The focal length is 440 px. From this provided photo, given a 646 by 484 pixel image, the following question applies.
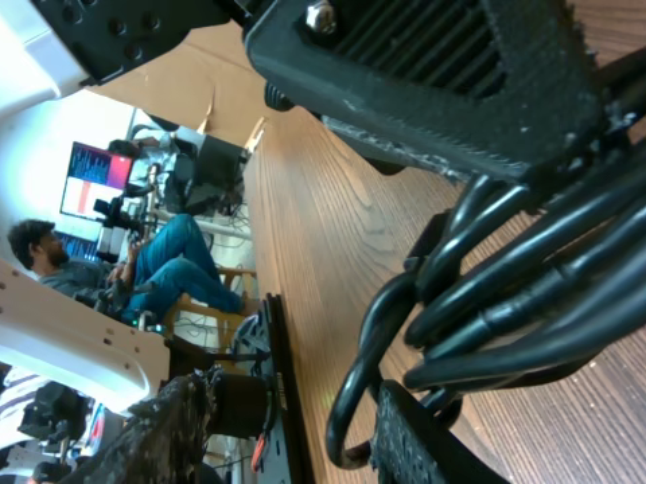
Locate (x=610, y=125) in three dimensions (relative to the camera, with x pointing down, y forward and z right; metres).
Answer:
(-0.016, 0.064, 0.040)

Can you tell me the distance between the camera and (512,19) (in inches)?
2.97

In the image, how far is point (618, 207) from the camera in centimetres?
6.3

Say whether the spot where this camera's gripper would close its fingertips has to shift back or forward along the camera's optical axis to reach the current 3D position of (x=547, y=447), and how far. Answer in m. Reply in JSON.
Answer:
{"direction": "forward", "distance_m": 0.144}

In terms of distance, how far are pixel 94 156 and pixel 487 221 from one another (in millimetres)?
3107

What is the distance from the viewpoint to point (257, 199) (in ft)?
2.617

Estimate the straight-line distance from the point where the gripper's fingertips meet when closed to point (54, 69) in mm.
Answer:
176

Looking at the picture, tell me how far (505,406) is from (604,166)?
0.236m

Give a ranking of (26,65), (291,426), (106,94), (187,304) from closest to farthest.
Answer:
(26,65) → (291,426) → (106,94) → (187,304)

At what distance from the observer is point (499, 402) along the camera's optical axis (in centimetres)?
26.9

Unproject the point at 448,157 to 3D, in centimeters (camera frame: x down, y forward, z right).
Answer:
(-1.5, 8.0, 2.3)

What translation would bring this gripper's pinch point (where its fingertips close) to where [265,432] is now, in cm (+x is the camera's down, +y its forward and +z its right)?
(16.7, 36.2, -5.4)

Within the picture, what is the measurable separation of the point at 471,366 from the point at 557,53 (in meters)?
0.053

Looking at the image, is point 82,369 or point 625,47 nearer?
point 625,47

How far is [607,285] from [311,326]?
44.8cm

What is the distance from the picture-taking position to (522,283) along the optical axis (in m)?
0.072

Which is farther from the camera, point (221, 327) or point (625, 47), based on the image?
point (221, 327)

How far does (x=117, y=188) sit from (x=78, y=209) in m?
0.270

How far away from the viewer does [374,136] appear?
0.104 m

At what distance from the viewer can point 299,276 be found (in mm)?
557

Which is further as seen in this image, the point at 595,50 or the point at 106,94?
the point at 106,94

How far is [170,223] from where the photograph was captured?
85.88 inches

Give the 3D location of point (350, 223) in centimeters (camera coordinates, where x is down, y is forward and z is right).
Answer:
(-2.0, 47.9, 2.9)

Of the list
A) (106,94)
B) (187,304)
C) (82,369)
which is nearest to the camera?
(82,369)

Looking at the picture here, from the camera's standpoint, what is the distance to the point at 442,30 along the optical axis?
86mm

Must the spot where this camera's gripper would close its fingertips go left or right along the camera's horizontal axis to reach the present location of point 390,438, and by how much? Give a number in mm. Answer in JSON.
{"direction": "right", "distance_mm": 19}

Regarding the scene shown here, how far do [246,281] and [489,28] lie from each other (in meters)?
2.420
